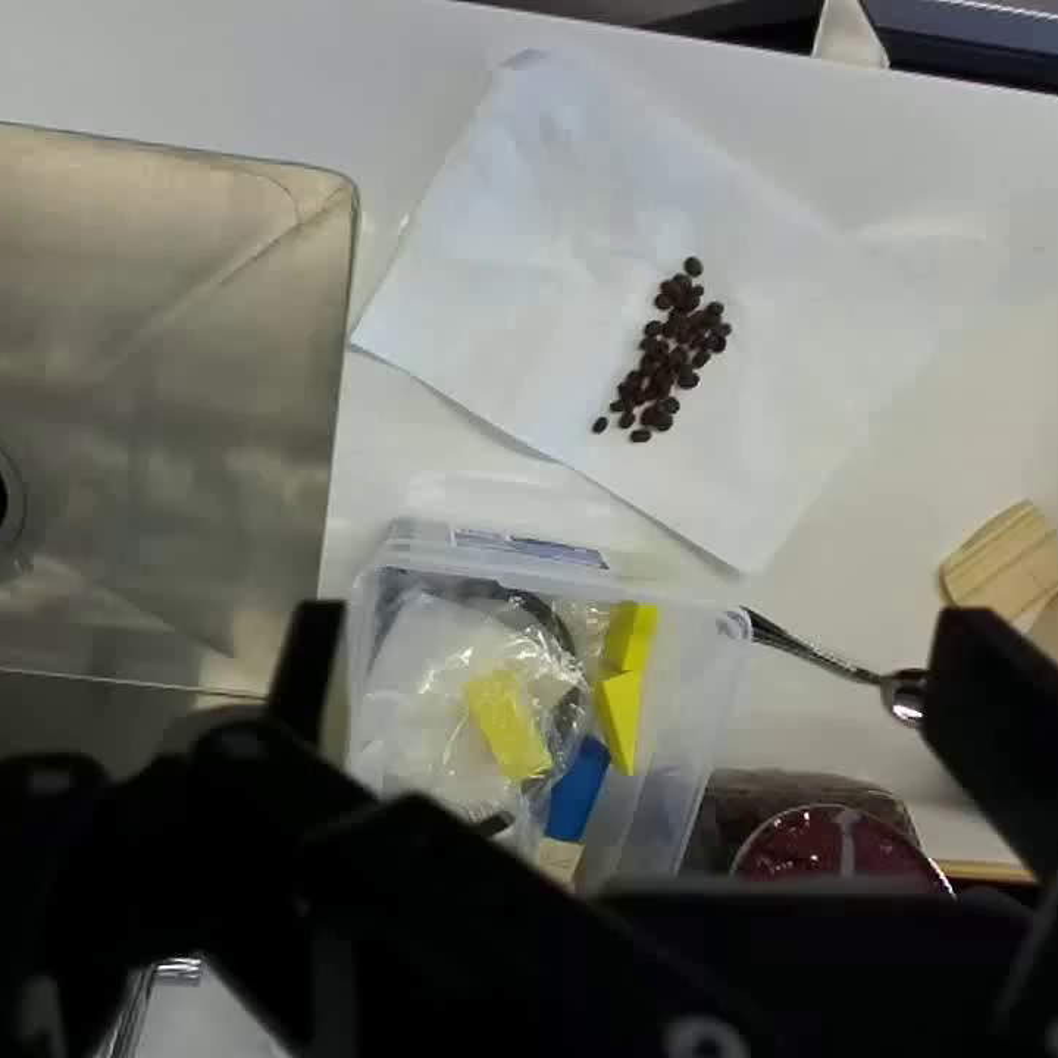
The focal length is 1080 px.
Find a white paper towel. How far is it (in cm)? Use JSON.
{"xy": [581, 193], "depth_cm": 55.0}
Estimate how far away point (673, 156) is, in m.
0.544
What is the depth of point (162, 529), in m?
0.620
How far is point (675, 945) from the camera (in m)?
0.087
